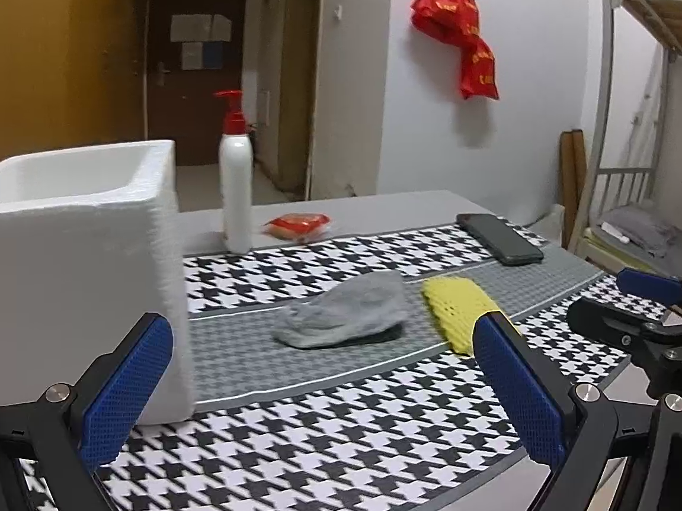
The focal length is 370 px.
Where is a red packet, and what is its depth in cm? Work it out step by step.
Position in the image: (298, 226)
Endpoints: (265, 228), (326, 228)
Span in the image = 326 - 265 = 61 px
Physical span ~ 8.6 cm
Depth = focal length * physical span / span in the image = 370 * 8.6 / 61 = 52.2 cm
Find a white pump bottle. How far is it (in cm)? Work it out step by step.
Position in the image: (236, 182)
Endpoints: (232, 90), (241, 254)
Span in the image = sqrt((241 - 232)**2 + (254 - 90)**2) = 164 px
Physical span ~ 20.0 cm
Depth = focal length * physical span / span in the image = 370 * 20.0 / 164 = 45.1 cm
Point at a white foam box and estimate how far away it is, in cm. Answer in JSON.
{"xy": [53, 282], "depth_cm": 14.7}
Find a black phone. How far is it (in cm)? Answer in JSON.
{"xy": [500, 238], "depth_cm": 49.8}
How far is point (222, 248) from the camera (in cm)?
46.3
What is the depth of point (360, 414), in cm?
23.0
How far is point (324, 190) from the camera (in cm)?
217.3
